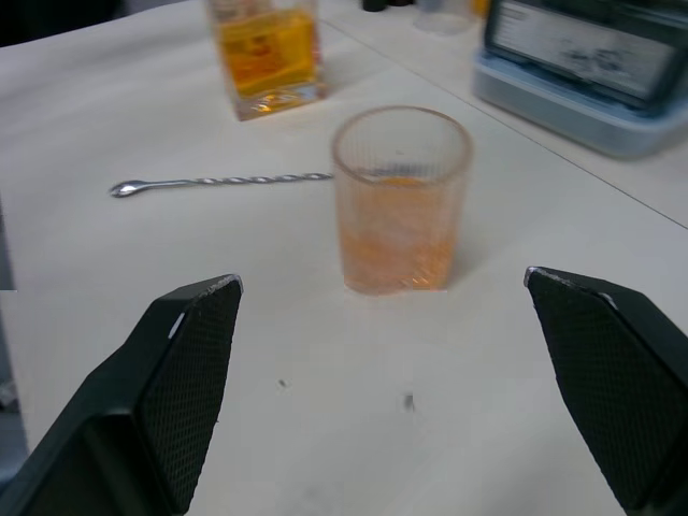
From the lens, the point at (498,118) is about 38 centimeters away.
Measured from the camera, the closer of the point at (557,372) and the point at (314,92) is the point at (557,372).
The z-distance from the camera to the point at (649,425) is 6 centimeters.
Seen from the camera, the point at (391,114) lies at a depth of 22 centimeters.
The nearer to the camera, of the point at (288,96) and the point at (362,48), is the point at (288,96).
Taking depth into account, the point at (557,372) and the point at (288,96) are 36 centimeters apart.
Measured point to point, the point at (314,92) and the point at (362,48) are 12 centimeters apart.
